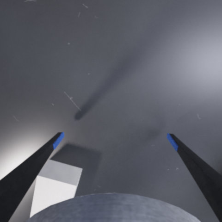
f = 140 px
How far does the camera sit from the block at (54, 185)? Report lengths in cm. 13.6 cm.
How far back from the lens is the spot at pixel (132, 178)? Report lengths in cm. 15.8 cm.
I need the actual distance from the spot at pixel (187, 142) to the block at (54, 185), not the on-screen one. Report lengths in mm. 139 mm.
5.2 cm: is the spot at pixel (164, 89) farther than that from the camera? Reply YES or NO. YES.
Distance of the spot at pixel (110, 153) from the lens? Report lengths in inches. 5.9 in.
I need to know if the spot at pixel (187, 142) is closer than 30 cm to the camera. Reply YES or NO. YES.
